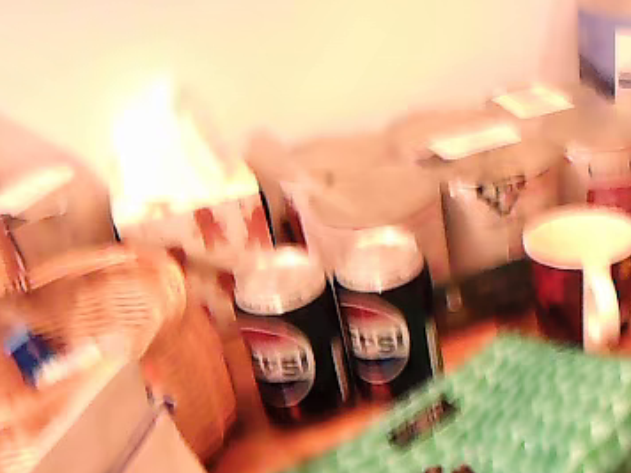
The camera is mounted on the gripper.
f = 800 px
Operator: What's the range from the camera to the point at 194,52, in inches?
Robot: 28.0 inches
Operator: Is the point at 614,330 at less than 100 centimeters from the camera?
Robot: yes
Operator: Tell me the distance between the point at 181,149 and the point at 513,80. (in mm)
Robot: 354 millimeters
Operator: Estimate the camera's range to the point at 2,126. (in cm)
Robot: 68.5 centimeters
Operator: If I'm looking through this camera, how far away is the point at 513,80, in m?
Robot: 0.820 meters
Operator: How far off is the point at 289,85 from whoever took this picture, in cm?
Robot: 74.7 centimeters
